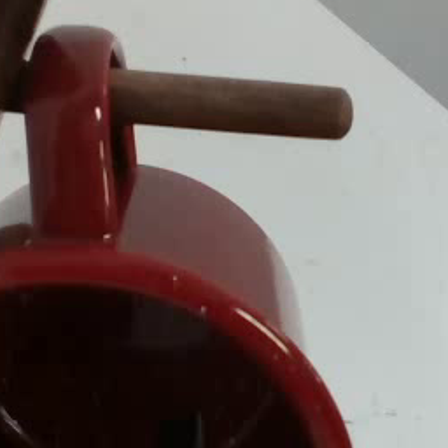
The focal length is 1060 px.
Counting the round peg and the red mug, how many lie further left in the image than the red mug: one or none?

none

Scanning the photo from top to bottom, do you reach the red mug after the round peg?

yes

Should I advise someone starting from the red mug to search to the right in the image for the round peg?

yes

